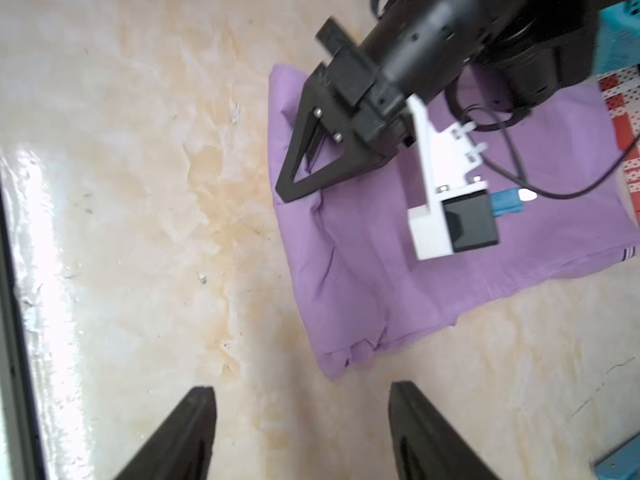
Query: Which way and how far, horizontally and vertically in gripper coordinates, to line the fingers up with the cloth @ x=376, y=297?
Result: Right: 7.0 centimetres, down: 8.1 centimetres
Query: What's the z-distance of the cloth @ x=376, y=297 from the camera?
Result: Roughly 27.7 centimetres
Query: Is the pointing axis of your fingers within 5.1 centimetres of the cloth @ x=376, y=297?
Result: No
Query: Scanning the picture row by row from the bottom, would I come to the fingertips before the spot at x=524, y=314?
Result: Yes
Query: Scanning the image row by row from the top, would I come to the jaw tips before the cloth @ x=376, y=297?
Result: No
